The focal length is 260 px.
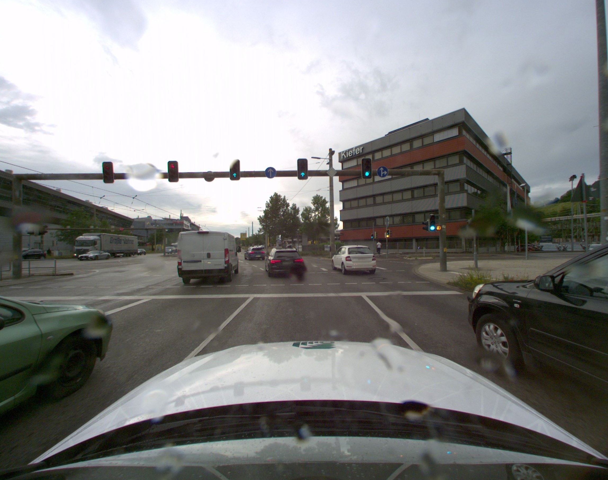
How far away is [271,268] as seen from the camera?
11.9 m

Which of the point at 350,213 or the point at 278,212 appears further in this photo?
the point at 350,213

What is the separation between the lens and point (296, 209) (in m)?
46.0

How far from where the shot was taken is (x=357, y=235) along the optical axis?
48958 millimetres

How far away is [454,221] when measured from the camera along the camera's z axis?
36544mm

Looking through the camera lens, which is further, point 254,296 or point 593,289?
point 254,296

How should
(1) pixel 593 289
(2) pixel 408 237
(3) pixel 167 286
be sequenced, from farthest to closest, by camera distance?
(2) pixel 408 237 > (3) pixel 167 286 > (1) pixel 593 289

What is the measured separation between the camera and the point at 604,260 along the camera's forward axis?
2.04 m

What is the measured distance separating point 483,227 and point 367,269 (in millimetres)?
28892

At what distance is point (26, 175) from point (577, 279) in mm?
20210

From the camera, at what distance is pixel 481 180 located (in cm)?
4048

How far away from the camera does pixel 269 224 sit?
4356cm

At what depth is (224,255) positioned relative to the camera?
34.3 feet

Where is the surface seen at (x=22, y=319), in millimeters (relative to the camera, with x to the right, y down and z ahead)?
(-2548, 710, 2389)

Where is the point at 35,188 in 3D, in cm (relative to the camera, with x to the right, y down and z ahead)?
(-5835, -1097, 5757)

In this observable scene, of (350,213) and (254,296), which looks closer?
(254,296)

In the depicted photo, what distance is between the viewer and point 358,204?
4948cm

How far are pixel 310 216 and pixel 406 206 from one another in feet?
55.7

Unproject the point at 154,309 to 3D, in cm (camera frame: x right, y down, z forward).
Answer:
(-370, 172, 647)

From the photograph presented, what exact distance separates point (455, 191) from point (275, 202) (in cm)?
2833

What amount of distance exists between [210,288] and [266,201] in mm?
37284

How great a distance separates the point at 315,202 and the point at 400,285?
2921 cm

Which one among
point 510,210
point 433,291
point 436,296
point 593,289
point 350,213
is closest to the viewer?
point 593,289
